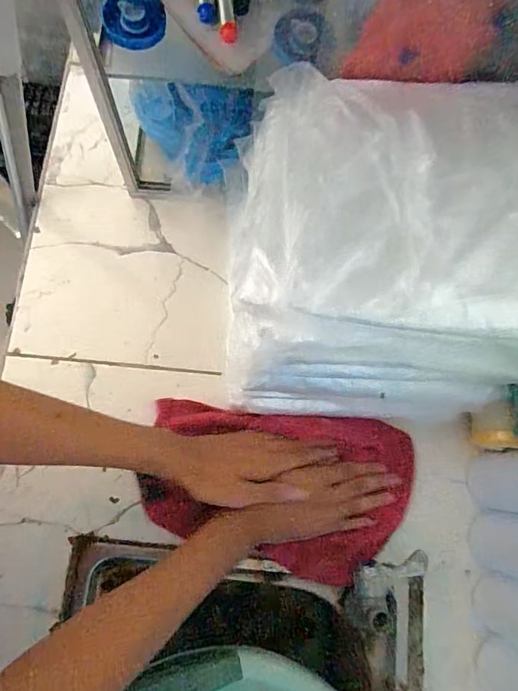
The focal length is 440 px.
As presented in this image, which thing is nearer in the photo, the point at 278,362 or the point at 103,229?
the point at 278,362

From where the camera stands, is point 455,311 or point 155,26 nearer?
point 455,311

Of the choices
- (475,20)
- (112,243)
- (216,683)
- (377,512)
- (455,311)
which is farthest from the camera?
(112,243)

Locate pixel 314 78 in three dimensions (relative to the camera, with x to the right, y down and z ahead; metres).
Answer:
(0.043, -0.209, 0.359)

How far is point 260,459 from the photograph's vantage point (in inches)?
16.92

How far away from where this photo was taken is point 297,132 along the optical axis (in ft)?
1.203

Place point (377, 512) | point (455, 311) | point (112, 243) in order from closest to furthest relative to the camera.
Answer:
point (455, 311) < point (377, 512) < point (112, 243)

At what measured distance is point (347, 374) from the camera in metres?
0.369

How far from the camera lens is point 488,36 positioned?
0.340m

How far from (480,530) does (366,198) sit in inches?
14.35

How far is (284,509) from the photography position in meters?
0.433

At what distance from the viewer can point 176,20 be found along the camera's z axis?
0.408 m

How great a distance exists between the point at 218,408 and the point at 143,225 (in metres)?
0.246

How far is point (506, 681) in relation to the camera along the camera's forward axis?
413 millimetres

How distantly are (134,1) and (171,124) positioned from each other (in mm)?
116

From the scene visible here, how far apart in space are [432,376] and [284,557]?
242 mm

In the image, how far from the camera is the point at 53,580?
42.9 centimetres

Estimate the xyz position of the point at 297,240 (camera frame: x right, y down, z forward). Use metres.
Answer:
(0.028, -0.075, 0.322)

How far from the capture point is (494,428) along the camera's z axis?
44.0 centimetres

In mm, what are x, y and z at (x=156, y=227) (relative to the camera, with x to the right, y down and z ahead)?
(-128, -145, 551)

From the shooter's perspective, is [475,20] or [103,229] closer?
[475,20]

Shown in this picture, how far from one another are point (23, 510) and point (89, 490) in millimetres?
71

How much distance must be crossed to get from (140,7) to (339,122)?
0.701 feet
